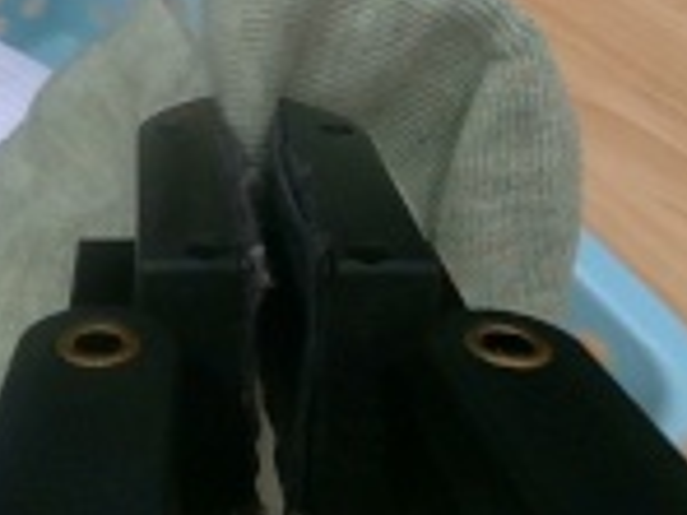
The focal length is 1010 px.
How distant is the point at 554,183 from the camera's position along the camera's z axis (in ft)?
0.320

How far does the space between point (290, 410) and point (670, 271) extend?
0.892 ft

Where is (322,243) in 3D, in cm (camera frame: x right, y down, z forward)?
(-0.2, -0.1, 7.8)

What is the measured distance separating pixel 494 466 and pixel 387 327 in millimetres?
17

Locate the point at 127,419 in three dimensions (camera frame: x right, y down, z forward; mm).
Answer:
(-13, 10, 63)

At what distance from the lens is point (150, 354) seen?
0.226ft

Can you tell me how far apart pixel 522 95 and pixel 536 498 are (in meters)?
0.045

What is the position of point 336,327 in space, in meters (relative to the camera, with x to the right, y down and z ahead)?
(-0.001, 0.005, 0.076)

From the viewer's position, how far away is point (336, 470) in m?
0.079

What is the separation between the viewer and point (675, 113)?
368mm

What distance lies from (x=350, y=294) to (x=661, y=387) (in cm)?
16.1

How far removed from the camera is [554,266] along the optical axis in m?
0.102

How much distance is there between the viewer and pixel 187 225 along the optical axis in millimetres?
81

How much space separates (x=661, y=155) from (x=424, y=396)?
0.305m

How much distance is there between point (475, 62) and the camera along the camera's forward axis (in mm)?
95

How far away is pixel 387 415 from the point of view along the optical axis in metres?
0.079

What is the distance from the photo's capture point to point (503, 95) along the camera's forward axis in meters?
0.094
